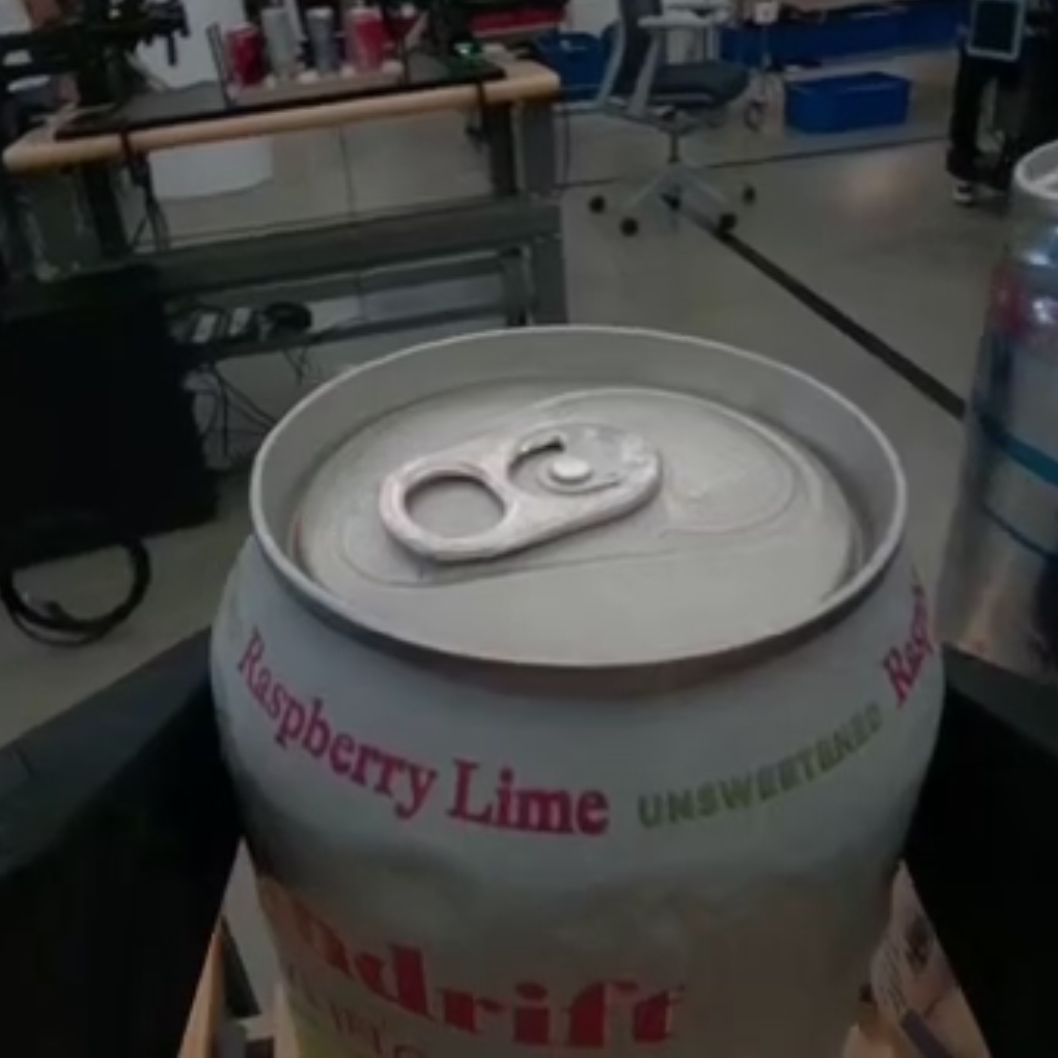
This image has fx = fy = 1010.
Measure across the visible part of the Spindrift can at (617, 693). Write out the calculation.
Physical span ≈ 6.1 cm
Opposite edges: (216, 693), (941, 693)
Apparent span = 941 - 216 = 725 px
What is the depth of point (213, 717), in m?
0.087
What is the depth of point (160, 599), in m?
2.056
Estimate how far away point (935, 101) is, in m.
4.590
